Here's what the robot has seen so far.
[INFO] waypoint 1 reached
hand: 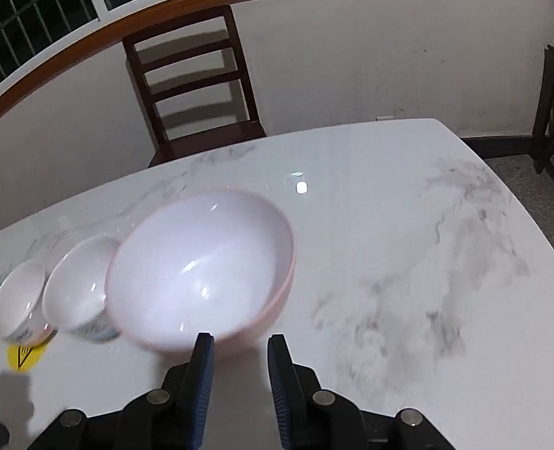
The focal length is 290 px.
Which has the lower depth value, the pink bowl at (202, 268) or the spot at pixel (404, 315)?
spot at pixel (404, 315)

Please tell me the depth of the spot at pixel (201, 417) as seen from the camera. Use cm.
6.8

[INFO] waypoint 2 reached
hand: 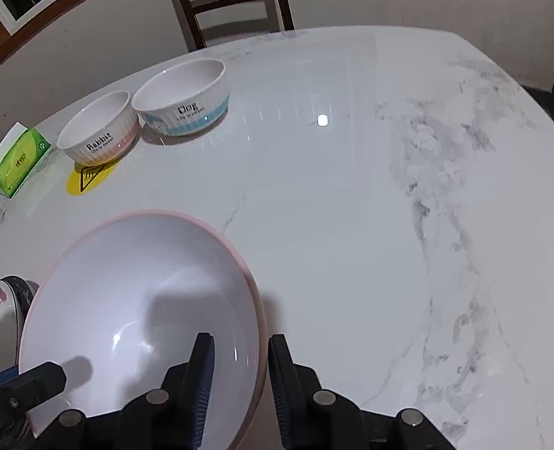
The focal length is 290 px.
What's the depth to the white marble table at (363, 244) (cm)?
20.9

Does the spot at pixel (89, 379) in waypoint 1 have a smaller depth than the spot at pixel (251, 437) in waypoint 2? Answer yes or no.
No

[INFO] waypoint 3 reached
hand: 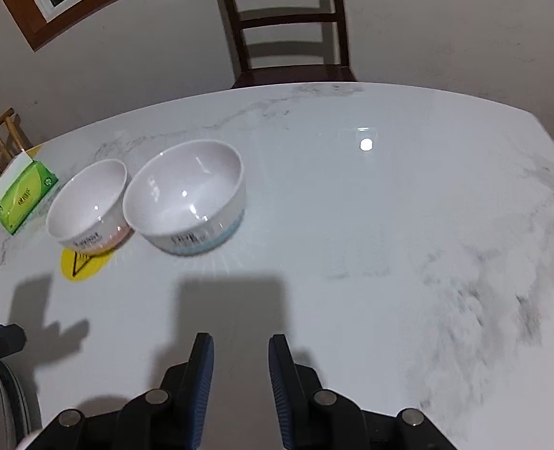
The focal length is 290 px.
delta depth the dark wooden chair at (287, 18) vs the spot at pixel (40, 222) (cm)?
35.4

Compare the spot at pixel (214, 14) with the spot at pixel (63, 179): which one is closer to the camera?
spot at pixel (63, 179)

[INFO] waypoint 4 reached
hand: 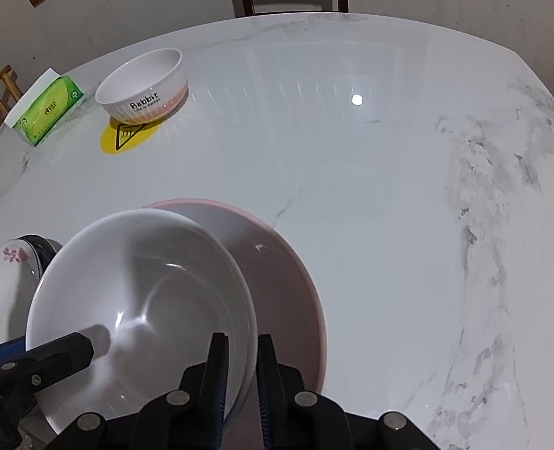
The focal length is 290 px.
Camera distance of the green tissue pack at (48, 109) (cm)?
36.4

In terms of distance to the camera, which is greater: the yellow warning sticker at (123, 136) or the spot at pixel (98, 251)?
yellow warning sticker at (123, 136)

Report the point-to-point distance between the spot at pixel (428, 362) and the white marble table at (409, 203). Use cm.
12.5

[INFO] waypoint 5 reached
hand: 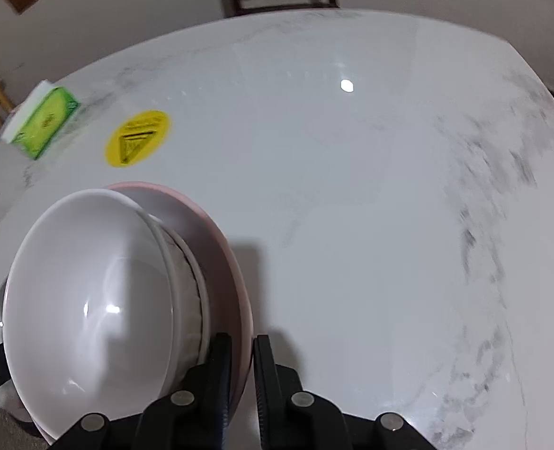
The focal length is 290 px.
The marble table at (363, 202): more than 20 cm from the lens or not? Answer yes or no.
Yes

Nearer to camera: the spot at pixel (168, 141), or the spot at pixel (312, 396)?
spot at pixel (312, 396)

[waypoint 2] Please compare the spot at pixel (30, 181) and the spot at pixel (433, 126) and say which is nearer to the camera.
spot at pixel (433, 126)

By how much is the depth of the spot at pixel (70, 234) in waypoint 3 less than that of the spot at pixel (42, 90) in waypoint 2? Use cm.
61.2

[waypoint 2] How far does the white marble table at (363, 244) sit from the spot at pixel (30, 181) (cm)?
53.6

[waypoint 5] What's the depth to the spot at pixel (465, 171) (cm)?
25.2

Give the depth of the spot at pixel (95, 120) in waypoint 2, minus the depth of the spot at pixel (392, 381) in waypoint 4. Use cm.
17.5

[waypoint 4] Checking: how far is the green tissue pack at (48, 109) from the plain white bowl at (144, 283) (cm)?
45.3

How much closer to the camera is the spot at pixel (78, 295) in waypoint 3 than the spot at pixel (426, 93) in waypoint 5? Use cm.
4.8

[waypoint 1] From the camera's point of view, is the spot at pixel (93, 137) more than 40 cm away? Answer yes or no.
Yes

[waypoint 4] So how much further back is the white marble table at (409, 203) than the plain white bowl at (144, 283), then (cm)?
7.6

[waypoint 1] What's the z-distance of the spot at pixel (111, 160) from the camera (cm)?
100.3

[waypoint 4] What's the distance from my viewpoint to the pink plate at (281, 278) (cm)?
12.5

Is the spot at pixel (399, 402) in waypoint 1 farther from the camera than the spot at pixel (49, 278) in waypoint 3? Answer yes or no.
No

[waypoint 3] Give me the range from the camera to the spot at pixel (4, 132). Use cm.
95.5

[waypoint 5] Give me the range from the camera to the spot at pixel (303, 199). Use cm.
25.7

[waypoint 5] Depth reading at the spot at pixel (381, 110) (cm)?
29.8

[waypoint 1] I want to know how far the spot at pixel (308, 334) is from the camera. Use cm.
23.2

